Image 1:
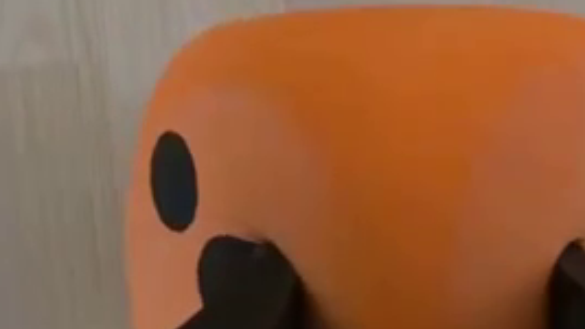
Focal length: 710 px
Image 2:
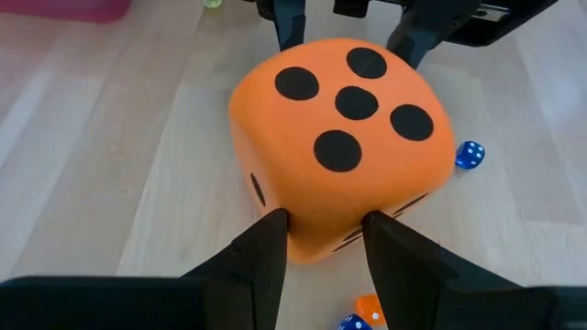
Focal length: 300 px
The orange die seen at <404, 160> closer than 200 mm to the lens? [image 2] Yes
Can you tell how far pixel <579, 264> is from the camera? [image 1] ~94 mm
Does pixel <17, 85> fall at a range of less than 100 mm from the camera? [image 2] No
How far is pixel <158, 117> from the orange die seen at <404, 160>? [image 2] ~179 mm
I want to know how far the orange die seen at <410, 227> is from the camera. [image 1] ~87 mm
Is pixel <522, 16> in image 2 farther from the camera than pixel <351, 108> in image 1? Yes
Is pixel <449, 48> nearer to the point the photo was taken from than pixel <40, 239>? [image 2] No
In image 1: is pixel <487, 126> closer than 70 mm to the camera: No
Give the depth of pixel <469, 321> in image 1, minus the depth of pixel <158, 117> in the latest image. -128 mm
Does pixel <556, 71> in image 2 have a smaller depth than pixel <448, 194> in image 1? No
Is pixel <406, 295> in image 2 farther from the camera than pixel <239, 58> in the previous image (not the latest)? No
